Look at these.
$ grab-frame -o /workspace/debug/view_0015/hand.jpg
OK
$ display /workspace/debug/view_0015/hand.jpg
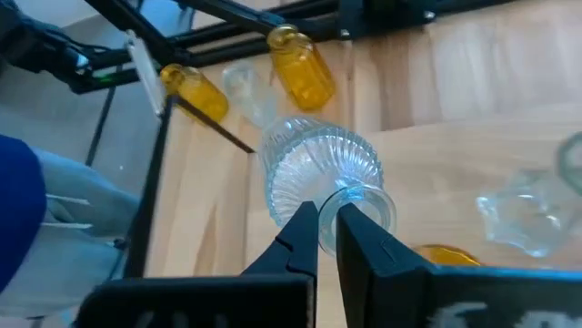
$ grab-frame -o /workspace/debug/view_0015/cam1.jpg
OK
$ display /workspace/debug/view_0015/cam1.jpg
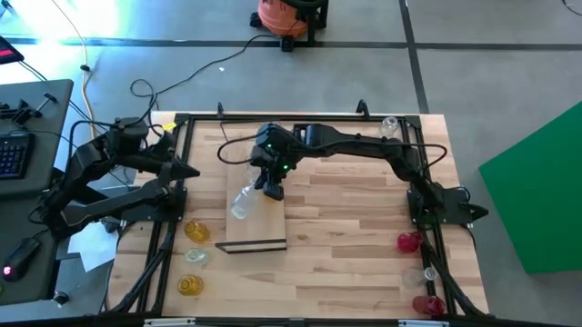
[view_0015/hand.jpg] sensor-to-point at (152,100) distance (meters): 0.486
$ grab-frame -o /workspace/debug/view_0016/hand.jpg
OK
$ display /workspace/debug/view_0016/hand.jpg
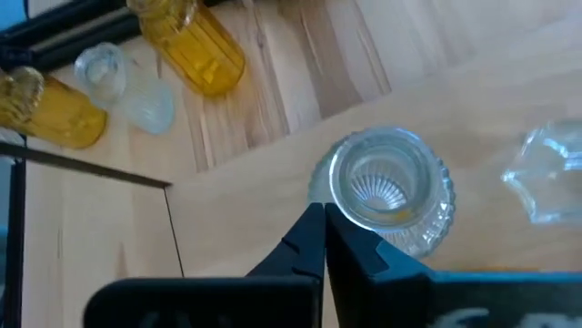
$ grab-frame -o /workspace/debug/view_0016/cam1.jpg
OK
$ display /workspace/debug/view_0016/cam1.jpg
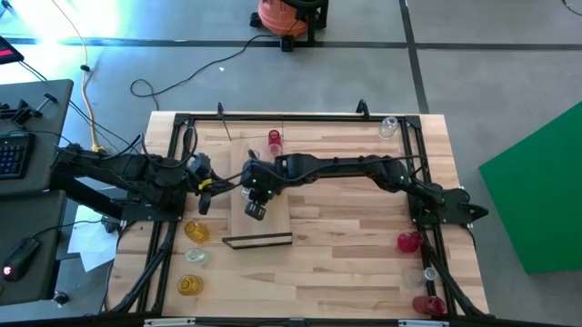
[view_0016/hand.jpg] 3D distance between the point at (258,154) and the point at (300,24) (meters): 0.158
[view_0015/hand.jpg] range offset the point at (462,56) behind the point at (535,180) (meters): 0.109
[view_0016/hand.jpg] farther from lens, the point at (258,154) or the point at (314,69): point at (314,69)
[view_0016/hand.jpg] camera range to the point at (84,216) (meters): 0.310
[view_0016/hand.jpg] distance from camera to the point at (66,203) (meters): 0.319
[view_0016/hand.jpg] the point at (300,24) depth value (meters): 0.305
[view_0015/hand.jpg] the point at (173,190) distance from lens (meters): 0.448
